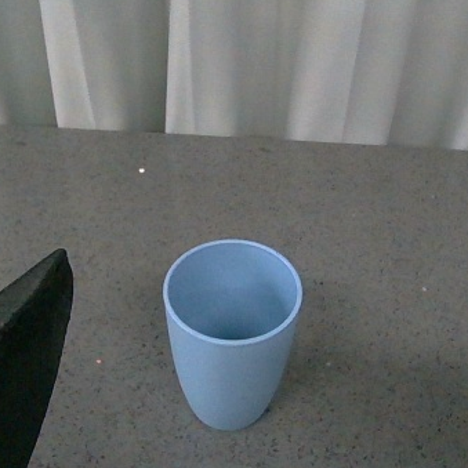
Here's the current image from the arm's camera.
the blue cup width across: 0.071 m.
the blue cup distance from viewpoint: 0.369 m.
the blue cup longest dimension: 0.115 m.
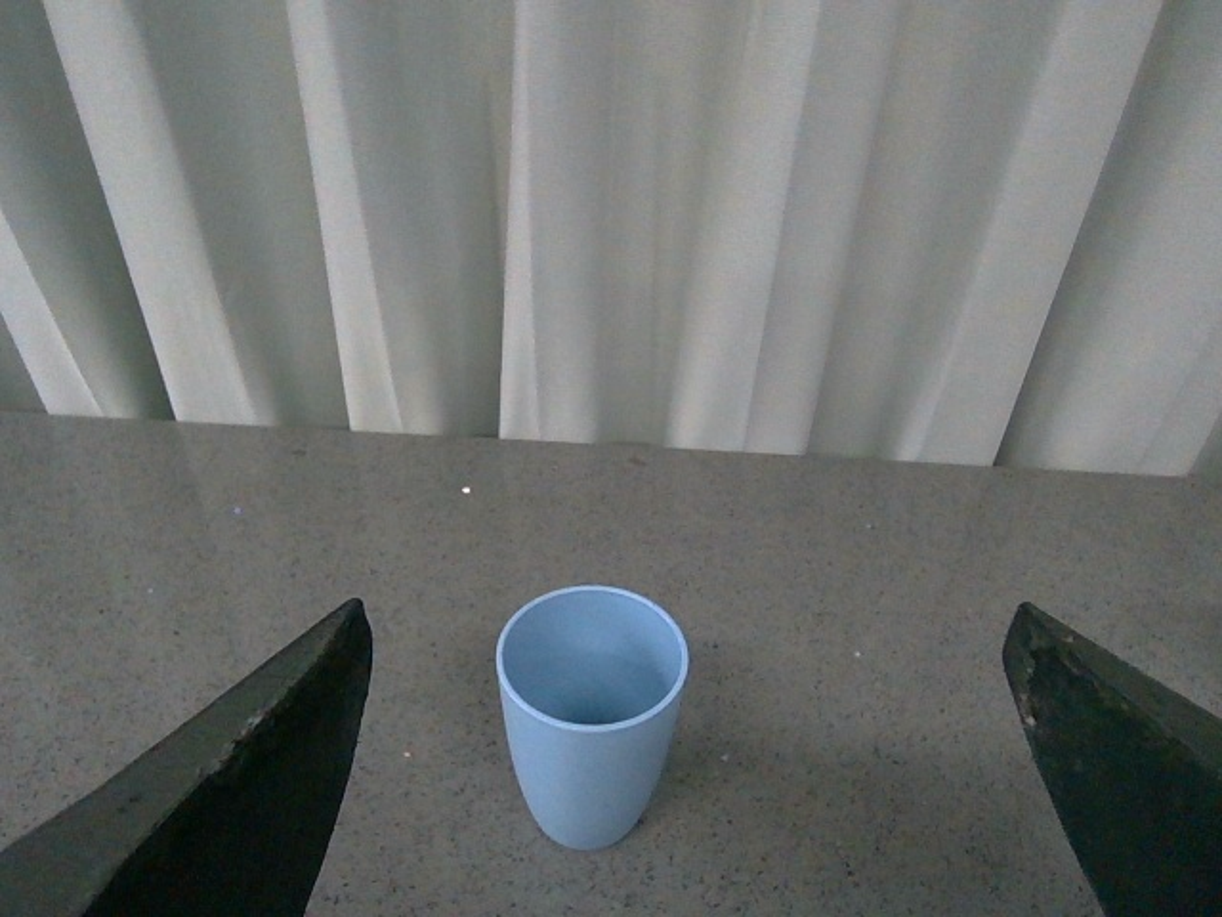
the blue cup distance from viewpoint: 0.369 m.
